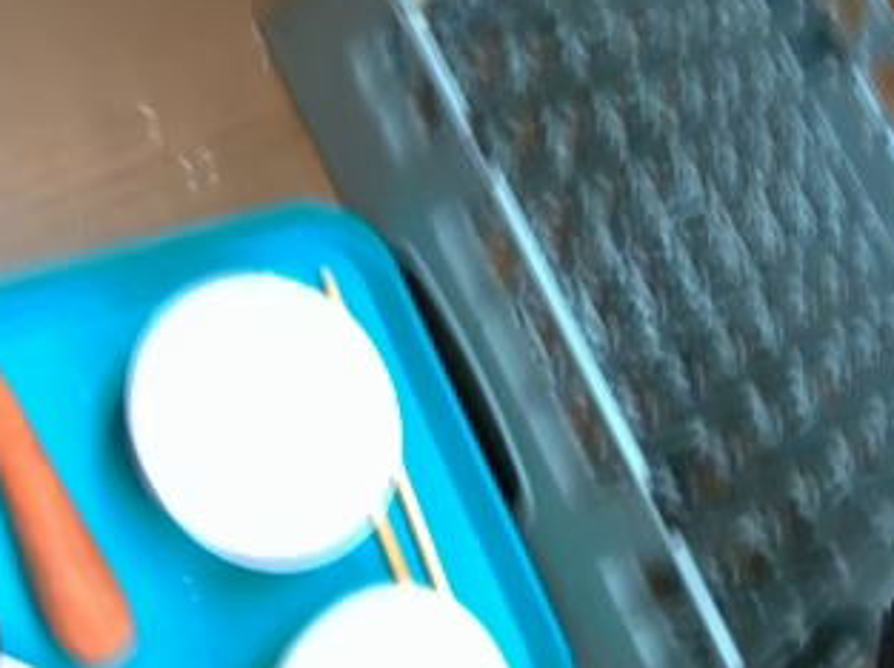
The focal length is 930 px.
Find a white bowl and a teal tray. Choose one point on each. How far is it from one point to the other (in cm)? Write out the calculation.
White bowl: pixel (267, 412), depth ~ 39.6 cm
Teal tray: pixel (55, 321), depth ~ 40.3 cm
Difference in the image plane ~ 10.1 cm
Depth difference = 40.3 - 39.6 = 0.7 cm
Total distance = sqrt(difference in the image plane**2 + depth difference**2) = sqrt(10.1**2 + 0.7**2) = 10.1 cm
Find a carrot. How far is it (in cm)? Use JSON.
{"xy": [81, 598], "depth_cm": 34.9}
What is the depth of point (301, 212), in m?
0.475
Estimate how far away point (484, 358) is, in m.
0.470
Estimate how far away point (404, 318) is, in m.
0.489
